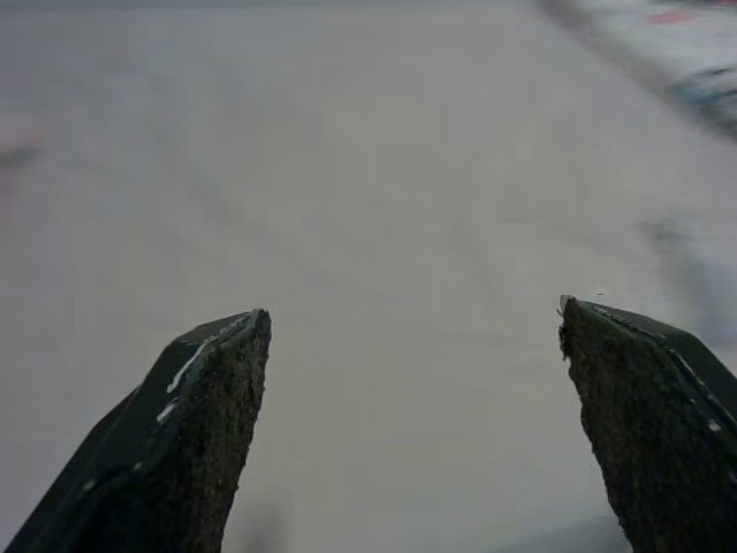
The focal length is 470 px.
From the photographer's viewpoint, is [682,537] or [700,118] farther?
[700,118]

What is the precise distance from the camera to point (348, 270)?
1.410 ft

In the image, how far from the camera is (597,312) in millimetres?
92

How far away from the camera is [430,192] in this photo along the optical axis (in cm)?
49.6

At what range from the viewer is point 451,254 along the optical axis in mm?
444

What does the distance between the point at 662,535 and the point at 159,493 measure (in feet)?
0.23

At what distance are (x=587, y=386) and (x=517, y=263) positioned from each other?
360mm

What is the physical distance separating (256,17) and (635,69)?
2.102 ft

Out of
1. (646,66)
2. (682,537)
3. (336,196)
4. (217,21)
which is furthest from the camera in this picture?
(217,21)

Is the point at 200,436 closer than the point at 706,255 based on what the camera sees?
Yes

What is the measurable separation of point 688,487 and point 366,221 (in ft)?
1.37

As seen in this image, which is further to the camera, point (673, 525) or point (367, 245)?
point (367, 245)

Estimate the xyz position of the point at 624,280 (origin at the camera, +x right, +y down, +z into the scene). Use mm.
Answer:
(233, 2, 427)

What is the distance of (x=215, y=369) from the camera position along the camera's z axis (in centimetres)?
7.5

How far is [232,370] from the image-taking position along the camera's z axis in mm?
82

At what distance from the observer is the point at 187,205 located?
482 millimetres

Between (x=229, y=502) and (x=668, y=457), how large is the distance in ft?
0.23

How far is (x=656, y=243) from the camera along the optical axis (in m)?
0.46

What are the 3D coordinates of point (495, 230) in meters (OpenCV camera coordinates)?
(0.123, -0.047, 0.463)

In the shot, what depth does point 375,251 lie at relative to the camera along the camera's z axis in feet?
1.46

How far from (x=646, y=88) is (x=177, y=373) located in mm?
763

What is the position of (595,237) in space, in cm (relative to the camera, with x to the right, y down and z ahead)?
(22.2, -4.0, 45.9)

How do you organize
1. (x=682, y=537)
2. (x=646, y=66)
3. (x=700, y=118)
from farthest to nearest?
(x=646, y=66) → (x=700, y=118) → (x=682, y=537)
